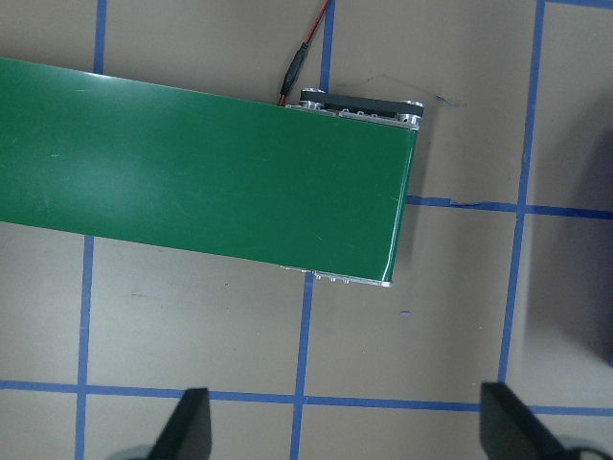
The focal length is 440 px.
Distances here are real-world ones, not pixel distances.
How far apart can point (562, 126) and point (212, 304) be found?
45.0 cm

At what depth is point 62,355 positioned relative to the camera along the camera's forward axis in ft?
1.618

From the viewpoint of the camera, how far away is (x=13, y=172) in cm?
41.0

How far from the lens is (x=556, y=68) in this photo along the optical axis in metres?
0.503

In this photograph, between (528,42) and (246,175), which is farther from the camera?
(528,42)

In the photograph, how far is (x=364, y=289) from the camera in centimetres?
50.9

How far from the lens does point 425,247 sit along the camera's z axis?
51.0 centimetres

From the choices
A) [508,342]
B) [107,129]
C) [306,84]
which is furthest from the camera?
[508,342]

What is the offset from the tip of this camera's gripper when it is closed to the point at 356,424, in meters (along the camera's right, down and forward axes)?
(0.042, 0.172, 0.362)

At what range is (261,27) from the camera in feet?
1.570

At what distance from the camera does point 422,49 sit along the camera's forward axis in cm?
49.2

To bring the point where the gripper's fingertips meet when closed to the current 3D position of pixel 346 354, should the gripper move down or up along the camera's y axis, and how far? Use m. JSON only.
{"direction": "down", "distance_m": 0.087}

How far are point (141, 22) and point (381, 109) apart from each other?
27.3cm

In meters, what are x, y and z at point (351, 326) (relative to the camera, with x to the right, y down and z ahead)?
(0.045, 0.115, 0.512)

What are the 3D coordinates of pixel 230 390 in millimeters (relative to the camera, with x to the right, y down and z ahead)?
(-94, 188, 509)

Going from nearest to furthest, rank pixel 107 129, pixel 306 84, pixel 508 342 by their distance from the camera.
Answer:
pixel 107 129, pixel 306 84, pixel 508 342

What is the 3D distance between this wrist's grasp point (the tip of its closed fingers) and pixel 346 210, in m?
0.281

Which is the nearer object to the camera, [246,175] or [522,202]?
[246,175]

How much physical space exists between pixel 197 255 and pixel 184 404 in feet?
1.228

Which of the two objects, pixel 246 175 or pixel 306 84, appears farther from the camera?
pixel 306 84

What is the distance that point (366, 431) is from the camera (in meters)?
0.523

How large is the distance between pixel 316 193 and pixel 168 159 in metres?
0.143

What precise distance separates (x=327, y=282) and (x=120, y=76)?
31.8 centimetres

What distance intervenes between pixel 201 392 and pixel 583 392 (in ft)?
1.838

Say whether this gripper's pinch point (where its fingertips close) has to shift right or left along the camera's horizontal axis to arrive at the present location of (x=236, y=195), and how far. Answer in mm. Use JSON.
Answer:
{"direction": "left", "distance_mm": 83}

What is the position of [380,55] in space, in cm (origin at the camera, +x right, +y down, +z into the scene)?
(7.6, -19.0, 49.0)

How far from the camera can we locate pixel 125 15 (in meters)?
0.469
